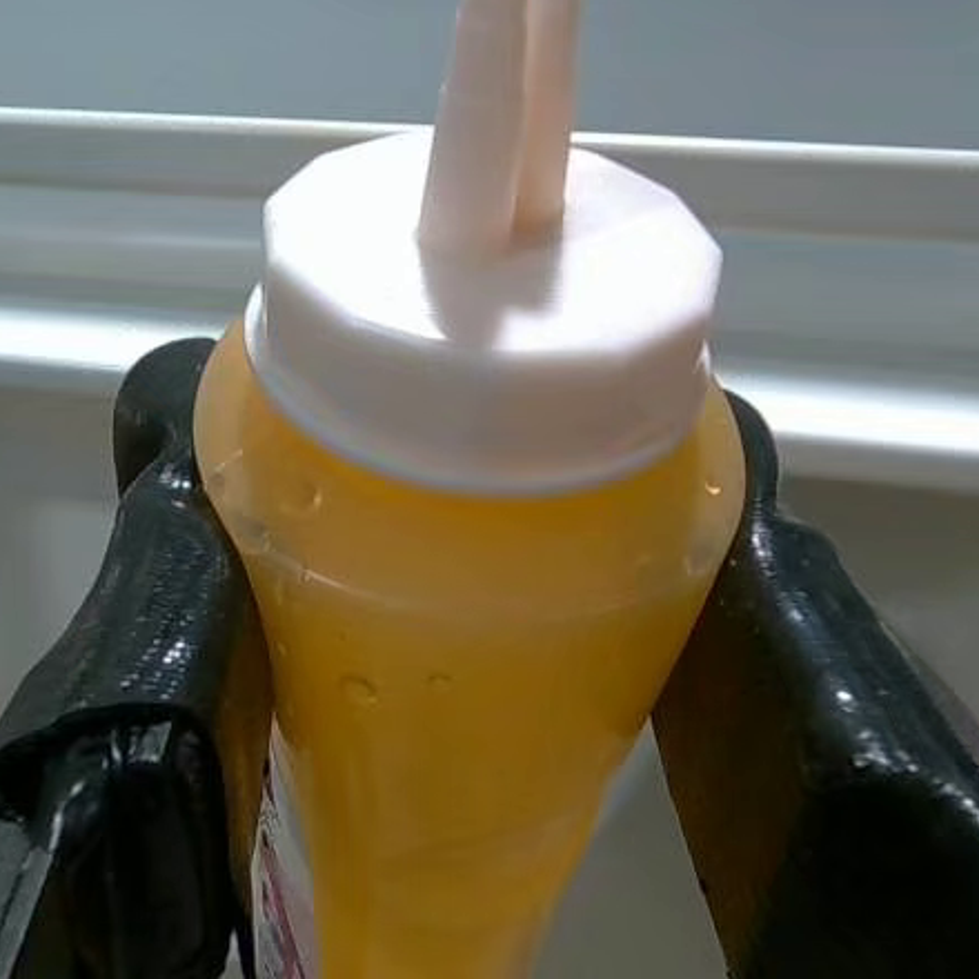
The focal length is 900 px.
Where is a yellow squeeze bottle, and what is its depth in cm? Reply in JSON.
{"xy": [470, 450], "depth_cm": 5.7}
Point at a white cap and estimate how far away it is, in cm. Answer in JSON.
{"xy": [535, 366], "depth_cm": 5.5}
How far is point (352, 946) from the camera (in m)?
0.097
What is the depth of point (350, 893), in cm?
9.0
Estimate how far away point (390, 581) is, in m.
0.061
